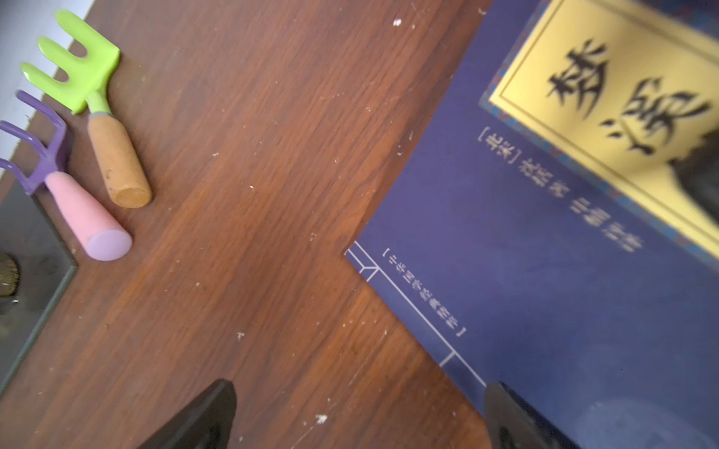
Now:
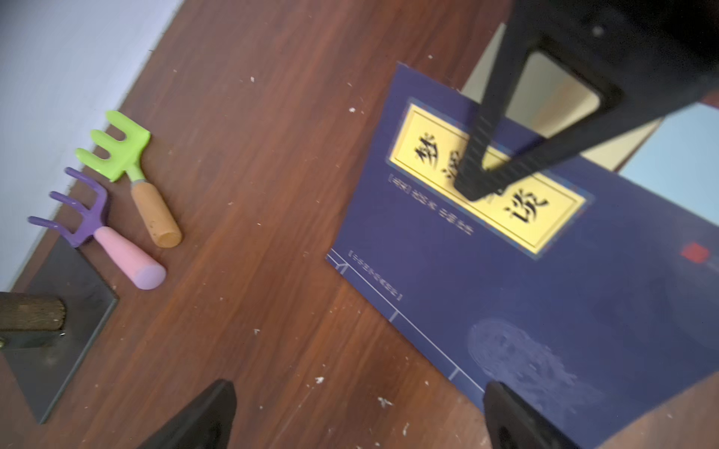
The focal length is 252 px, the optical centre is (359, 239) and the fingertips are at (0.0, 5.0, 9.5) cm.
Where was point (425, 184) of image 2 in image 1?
[555, 148]
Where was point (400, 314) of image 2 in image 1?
[458, 358]
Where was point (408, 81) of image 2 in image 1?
out of view
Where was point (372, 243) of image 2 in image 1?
[426, 243]
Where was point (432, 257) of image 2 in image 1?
[541, 282]
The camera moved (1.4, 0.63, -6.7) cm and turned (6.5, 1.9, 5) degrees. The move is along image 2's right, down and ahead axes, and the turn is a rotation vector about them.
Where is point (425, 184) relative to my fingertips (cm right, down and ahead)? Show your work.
Same point in image 1: (555, 148)
Lens distortion: small
With the camera's turn undone = (555, 148) rotated by (-6.5, -1.9, -5) degrees = (528, 166)
Shift in x = 528 − 425 = 103 px
Pixels from centre = 528 − 359 = 169 px
Depth = (focal length × move right − pixels from centre × move ahead) / shift = (252 × 1.4 − 169 × (-6.7)) / 103 = (352.8 − (-1132.3)) / 103 = 1485.1 / 103 = 14.4 cm
Right of the camera = (x − centre x) × depth / focal length = (425 − 359) × 14.4 / 252 = 3.8 cm
Down from the camera = (y − centre y) × depth / focal length = (184 − 239) × 14.4 / 252 = -3.1 cm
From the fingertips = (right, down, depth) − fingertips = (3.8, -3.1, 14.4) − (0.0, 5.0, 9.5) = (3.8, -8.1, 4.9) cm
Between the fingers? no
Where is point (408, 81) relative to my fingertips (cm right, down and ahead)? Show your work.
Same point in image 1: out of view, so can't triangulate
Estimated depth ≈ 13.0 cm
Right of the camera ≈ 2.5 cm
Down from the camera ≈ -7.7 cm
From the fingertips = (right, down, depth) − fingertips = (2.5, -7.7, 13.0) − (0.0, 5.0, 9.5) = (2.5, -12.7, 3.5) cm
Between the fingers? no
